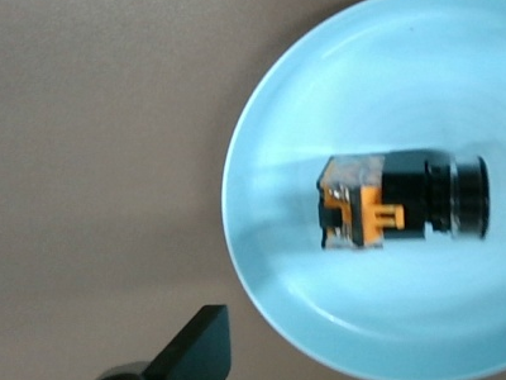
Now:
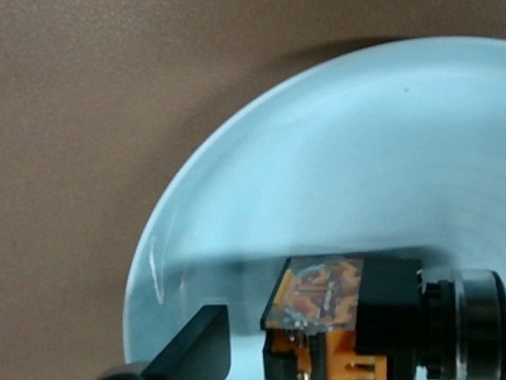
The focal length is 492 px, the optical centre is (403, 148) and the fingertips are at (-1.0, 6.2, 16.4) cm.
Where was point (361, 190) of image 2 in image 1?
[382, 104]
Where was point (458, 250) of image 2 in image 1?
[456, 150]
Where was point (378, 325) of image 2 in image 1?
[397, 185]
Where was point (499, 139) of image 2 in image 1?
[481, 65]
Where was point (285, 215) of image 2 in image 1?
[328, 126]
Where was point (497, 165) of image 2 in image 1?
[481, 85]
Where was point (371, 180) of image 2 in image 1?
[389, 96]
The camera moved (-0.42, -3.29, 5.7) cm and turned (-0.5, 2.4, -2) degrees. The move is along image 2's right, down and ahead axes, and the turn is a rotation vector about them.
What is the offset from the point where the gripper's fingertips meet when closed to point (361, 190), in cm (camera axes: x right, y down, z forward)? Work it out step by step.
Same point in image 1: (382, 104)
Lens distortion: small
Without the rotation = (382, 104) rotated by (0.5, -2.4, 2) degrees = (363, 98)
Parallax in y = 98 - 190 = -92 px
Pixels from centre = 98 - 148 = -50 px
Depth = (focal length * move down - pixels from centre * move ahead) / parallax = (492 * (-3.29) - (-50) * 5.7) / (-92) = (-1618.68 - (-285)) / (-92) = -1333.68 / (-92) = 14.5 cm
Right of the camera = (x - centre x) * depth / focal length = (361 - 403) * 14.5 / 492 = -1.2 cm
Down from the camera = (y - centre y) * depth / focal length = (190 - 148) * 14.5 / 492 = 1.2 cm
From the fingertips = (right, down, depth) - fingertips = (-1.2, 1.2, 14.5) - (-1.0, 6.2, 16.4) = (-0.2, -5.0, -1.9) cm
Between the fingers? no
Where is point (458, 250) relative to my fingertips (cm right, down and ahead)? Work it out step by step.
Same point in image 1: (456, 150)
Lens distortion: small
Without the rotation = (456, 150) rotated by (0.5, -2.4, 2) degrees = (435, 147)
Parallax in y = 147 - 250 = -103 px
Pixels from centre = 147 - 148 = -1 px
Depth = (focal length * move down - pixels from centre * move ahead) / parallax = (492 * (-3.29) - (-1) * 5.7) / (-103) = (-1618.68 - (-5.7)) / (-103) = -1612.98 / (-103) = 15.7 cm
Right of the camera = (x - centre x) * depth / focal length = (458 - 403) * 15.7 / 492 = 1.8 cm
Down from the camera = (y - centre y) * depth / focal length = (250 - 148) * 15.7 / 492 = 3.3 cm
From the fingertips = (right, down, depth) - fingertips = (1.8, 3.3, 15.7) - (-1.0, 6.2, 16.4) = (2.8, -2.9, -0.7) cm
Between the fingers? no
